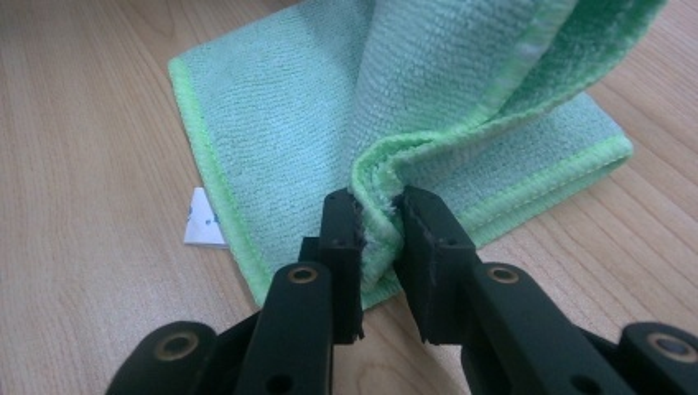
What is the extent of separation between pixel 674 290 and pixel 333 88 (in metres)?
0.13

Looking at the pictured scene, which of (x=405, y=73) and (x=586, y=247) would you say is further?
(x=586, y=247)

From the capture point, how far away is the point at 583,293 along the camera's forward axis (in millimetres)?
107

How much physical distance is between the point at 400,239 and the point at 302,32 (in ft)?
0.38

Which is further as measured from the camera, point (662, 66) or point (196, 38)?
point (196, 38)

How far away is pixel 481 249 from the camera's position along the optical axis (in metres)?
0.10

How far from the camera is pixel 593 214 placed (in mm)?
116

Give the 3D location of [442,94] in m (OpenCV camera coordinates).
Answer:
(0.024, -0.026, 0.090)

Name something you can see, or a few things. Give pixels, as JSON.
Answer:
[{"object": "green cloth", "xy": [346, 116]}]

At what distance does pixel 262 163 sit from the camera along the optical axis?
5.17 inches

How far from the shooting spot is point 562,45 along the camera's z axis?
0.09 m

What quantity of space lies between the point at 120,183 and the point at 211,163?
0.04 m

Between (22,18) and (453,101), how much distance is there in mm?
237

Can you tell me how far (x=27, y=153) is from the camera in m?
0.15

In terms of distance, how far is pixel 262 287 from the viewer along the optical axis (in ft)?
0.37

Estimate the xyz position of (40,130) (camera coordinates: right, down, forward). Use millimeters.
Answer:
(-135, -29, 156)

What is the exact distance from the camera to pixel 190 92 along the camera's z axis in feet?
0.50

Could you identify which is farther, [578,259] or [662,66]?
[662,66]
